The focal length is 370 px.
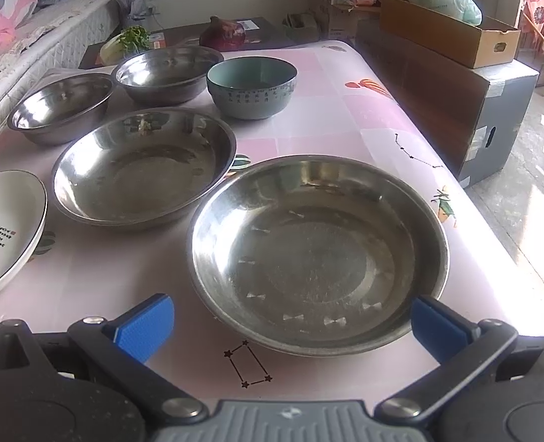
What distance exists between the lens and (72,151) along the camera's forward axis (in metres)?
0.375

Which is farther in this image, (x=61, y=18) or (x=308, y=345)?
(x=61, y=18)

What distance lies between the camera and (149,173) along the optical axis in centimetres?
39.5

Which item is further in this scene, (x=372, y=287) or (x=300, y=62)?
(x=300, y=62)

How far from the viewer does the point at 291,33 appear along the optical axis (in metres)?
1.640

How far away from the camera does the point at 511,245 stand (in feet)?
3.117

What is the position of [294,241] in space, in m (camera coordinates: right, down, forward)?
(0.019, 0.018, 0.321)

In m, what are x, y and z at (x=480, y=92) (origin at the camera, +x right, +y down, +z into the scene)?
(0.562, -0.348, 0.855)

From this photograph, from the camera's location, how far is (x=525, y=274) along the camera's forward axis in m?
0.873

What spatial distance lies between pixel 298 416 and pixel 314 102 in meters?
0.491

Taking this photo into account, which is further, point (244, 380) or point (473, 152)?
point (473, 152)

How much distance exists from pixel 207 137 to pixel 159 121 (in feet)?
0.225

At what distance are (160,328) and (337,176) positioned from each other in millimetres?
259

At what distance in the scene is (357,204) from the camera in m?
0.336

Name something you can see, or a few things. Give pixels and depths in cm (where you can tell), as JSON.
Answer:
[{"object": "teal bowl", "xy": [252, 88]}, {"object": "steel plate", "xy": [318, 251], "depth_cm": 31.2}]

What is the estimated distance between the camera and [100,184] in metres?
0.382

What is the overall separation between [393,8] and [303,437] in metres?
1.214

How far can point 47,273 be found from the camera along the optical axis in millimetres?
299
